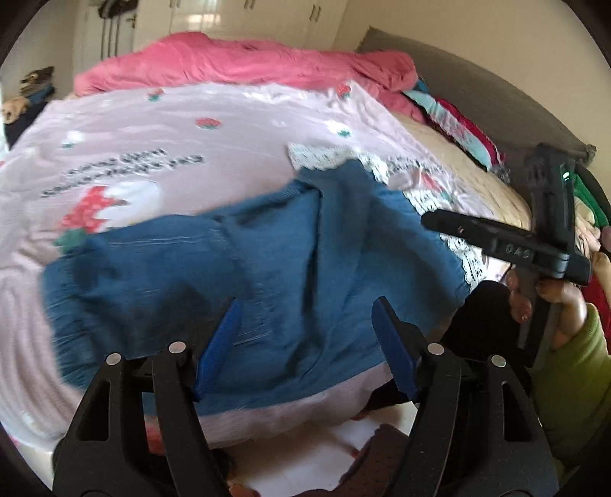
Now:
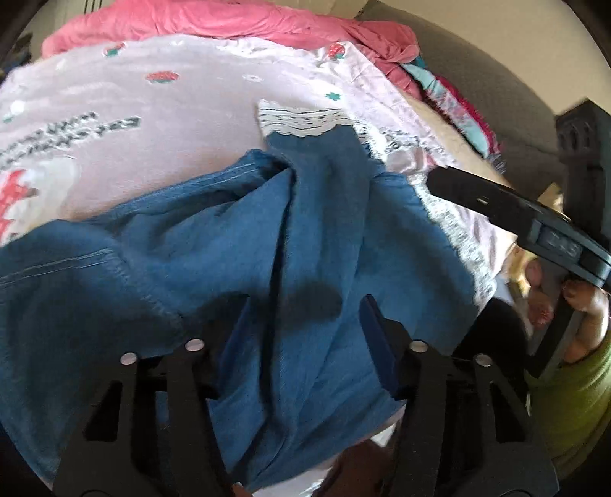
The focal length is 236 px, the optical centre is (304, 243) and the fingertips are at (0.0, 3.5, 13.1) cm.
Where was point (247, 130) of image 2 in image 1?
[283, 166]
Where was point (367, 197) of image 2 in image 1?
[371, 206]
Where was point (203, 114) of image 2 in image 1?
[249, 154]
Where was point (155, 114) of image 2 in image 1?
[212, 153]
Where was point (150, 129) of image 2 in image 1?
[212, 164]
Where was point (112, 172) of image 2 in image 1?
[192, 192]
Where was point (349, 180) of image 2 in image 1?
[358, 196]
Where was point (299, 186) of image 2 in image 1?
[325, 201]
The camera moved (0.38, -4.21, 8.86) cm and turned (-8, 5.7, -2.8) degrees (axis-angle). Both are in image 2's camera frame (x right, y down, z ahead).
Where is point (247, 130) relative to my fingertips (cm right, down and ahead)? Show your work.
Match in image 1: (283, 166)
Lens distortion: too large to triangulate
Depth by eye ~ 22.7 cm
Right of the camera ~ -6.2 cm
Down from the camera ~ -12.1 cm
Offset = (right, down, depth) - fingertips = (-6.2, -12.1, 22.7) - (0.0, 3.5, 13.1) = (-6.2, -15.6, 9.6) cm
Would closing now pinch that exact spot? no
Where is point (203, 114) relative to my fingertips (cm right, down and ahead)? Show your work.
Match in image 1: (249, 154)
Lens distortion: too large to triangulate
Depth by eye ~ 21.6 cm
Right of the camera ~ -11.3 cm
Down from the camera ~ -14.4 cm
Offset = (right, down, depth) - fingertips = (-11.3, -14.4, 21.6) - (0.0, 3.5, 13.1) = (-11.3, -17.9, 8.5) cm
Would closing now pinch that exact spot? no
